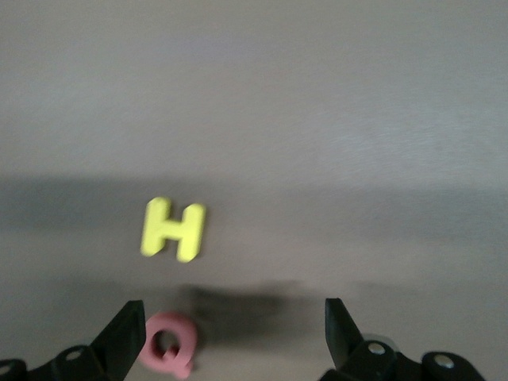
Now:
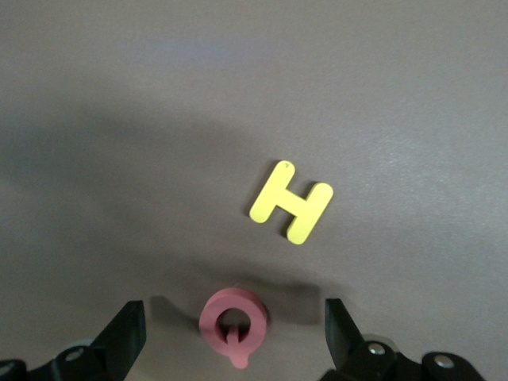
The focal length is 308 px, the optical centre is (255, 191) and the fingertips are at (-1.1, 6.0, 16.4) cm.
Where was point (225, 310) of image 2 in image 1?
[157, 332]
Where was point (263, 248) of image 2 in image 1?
[168, 273]
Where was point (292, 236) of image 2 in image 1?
[183, 256]
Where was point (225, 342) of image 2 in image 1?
[165, 360]
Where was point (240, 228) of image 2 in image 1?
[140, 264]
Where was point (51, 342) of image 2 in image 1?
out of view
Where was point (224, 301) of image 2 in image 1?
[155, 324]
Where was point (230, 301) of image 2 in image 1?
[160, 324]
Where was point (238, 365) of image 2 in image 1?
[180, 377]
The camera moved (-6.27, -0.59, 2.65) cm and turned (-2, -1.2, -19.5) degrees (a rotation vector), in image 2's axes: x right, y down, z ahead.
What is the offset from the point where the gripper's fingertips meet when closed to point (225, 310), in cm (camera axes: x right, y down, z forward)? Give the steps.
Match in image 1: (157, 332)
Lens distortion: small
Corrected for the turn = (157, 332) rotated by (2, 1.2, 19.5) degrees = (126, 280)
Parallax in x = 126 - 225 = -99 px
Pixels from centre = 126 - 255 = -129 px
Depth = (focal length * move right - pixels from centre * move ahead) / parallax = (308 * (-6.27) - (-129) * 2.65) / (-99) = (-1931.16 - (-341.85)) / (-99) = -1589.31 / (-99) = 16.1 cm
Right of the camera = (x - centre x) * depth / focal length = (225 - 255) * 16.1 / 308 = -1.6 cm
Down from the camera = (y - centre y) * depth / focal length = (310 - 191) * 16.1 / 308 = 6.2 cm
From the fingertips = (right, down, depth) - fingertips = (-1.6, 6.2, 16.1) - (-1.1, 6.0, 16.4) = (-0.5, 0.2, -0.3) cm
Between the fingers? yes
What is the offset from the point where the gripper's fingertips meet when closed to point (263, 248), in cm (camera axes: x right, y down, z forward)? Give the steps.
Match in image 1: (168, 273)
Lens distortion: small
Corrected for the turn = (168, 273) rotated by (2, 1.2, 19.5) degrees = (155, 229)
Parallax in x = 155 - 263 = -108 px
Pixels from centre = 155 - 255 = -100 px
Depth = (focal length * move right - pixels from centre * move ahead) / parallax = (308 * (-6.27) - (-100) * 2.65) / (-108) = (-1931.16 - (-265)) / (-108) = -1666.16 / (-108) = 15.4 cm
Right of the camera = (x - centre x) * depth / focal length = (263 - 255) * 15.4 / 308 = 0.4 cm
Down from the camera = (y - centre y) * depth / focal length = (248 - 191) * 15.4 / 308 = 2.9 cm
From the fingertips = (right, down, depth) - fingertips = (0.4, 2.9, 15.4) - (-1.1, 6.0, 16.4) = (1.5, -3.1, -1.0) cm
Between the fingers? no
